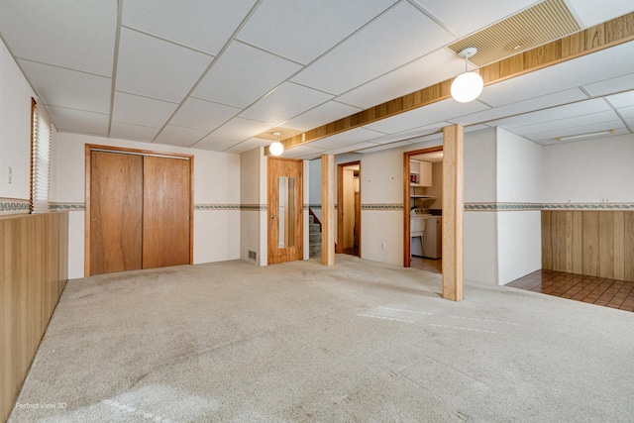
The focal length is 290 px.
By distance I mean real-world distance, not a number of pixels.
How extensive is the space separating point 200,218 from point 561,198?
6.95 m

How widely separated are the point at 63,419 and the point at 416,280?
4207 millimetres

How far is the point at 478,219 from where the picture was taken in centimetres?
452

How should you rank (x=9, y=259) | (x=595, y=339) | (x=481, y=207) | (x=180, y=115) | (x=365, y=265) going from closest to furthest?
(x=9, y=259)
(x=595, y=339)
(x=180, y=115)
(x=481, y=207)
(x=365, y=265)

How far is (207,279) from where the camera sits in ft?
15.3

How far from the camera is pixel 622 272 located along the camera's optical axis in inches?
183

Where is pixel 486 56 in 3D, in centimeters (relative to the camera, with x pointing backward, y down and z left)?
(-235, -125, -137)

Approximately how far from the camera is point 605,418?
5.37 feet

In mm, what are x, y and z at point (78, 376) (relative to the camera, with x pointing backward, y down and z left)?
(-2000, 1140, 1642)

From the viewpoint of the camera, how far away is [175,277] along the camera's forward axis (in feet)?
15.7

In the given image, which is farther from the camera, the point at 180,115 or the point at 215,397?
the point at 180,115

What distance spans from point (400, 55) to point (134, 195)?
514 centimetres

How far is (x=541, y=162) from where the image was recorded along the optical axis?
18.1 feet

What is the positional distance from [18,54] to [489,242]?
5662 mm

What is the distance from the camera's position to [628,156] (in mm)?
4629

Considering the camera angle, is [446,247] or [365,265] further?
[365,265]

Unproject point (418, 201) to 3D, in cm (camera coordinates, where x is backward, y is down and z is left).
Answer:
(-753, -26, -263)

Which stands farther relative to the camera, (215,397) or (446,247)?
(446,247)

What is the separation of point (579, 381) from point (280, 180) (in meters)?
5.27

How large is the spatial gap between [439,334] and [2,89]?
4051 mm

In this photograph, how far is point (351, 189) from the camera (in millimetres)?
8211

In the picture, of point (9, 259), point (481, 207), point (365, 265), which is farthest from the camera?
point (365, 265)

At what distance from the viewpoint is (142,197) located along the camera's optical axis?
5.42 metres
